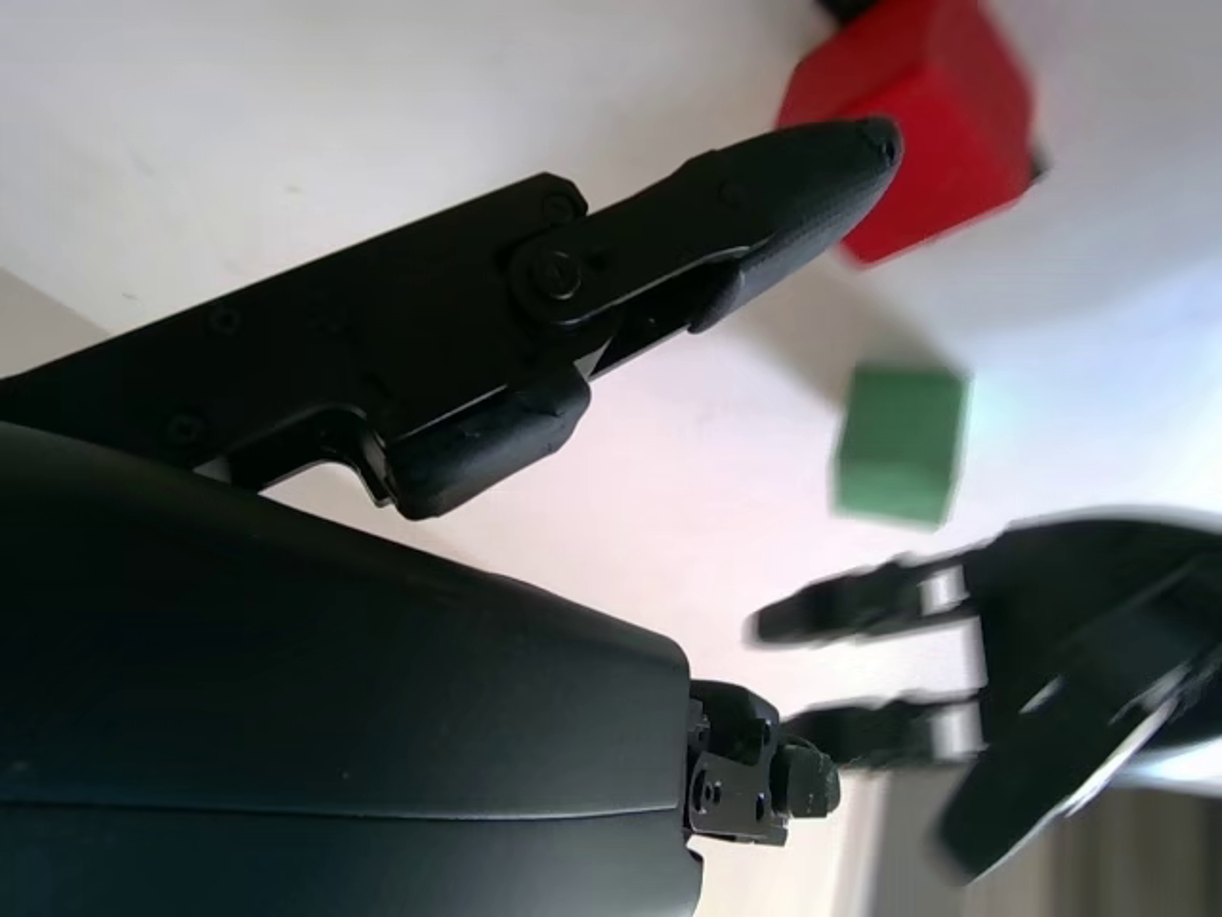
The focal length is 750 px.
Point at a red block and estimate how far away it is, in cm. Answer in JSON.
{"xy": [917, 125], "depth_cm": 17.3}
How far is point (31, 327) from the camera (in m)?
0.572
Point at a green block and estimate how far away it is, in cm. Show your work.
Pixel: (902, 444)
Endpoints: (887, 520), (913, 366)
Size in the image = √((913 - 887)² + (520 - 366)²) = 156 px
Actual size ≈ 6.5 cm
Depth = focal length · actual size / size in the image = 750 · 6.5 / 156 = 31.2 cm
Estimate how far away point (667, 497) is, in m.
0.474
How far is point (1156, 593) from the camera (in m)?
0.203
